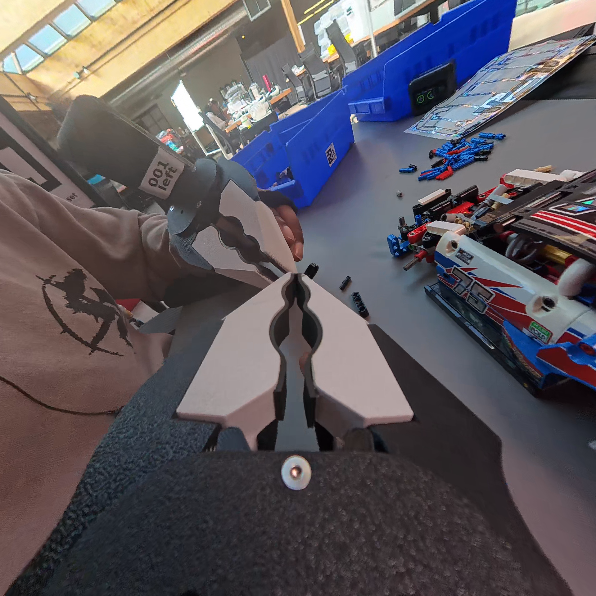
* **depth of the loose black pin at (345, 283):** 0.25 metres.
* **the sticker sheet at (503, 90) camera distance:** 0.36 metres.
* **distance from camera to the surface at (19, 480):** 0.16 metres.
* **farther of the surface at (191, 455) and the surface at (125, 151):** The surface at (125, 151).
* **depth reading for the surface at (3, 551):** 0.14 metres.
* **farther of the surface at (133, 29) and the short black beam at (360, 303):** The surface at (133, 29).
* **the loose black pin at (345, 283) → the short black beam at (360, 303) length:** 0.04 metres.
